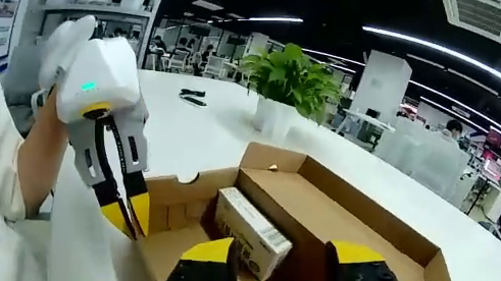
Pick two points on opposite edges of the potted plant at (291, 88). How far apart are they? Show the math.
Physical size ≈ 27.0 cm
Opposite edges: (259, 98), (333, 77)
Size in the image = √((333 - 259)² + (98 - 77)²) = 77 px
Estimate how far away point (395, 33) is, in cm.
302.6
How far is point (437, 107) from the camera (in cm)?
403.6
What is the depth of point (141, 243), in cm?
21.1
